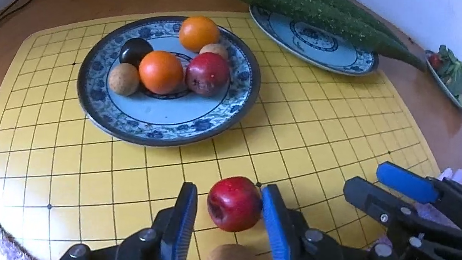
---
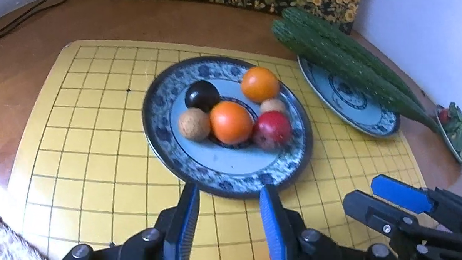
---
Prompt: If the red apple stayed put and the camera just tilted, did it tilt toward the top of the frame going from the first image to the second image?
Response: no

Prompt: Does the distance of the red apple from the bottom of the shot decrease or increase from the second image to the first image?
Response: decrease

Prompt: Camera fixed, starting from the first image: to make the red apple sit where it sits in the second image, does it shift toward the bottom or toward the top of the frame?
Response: toward the top

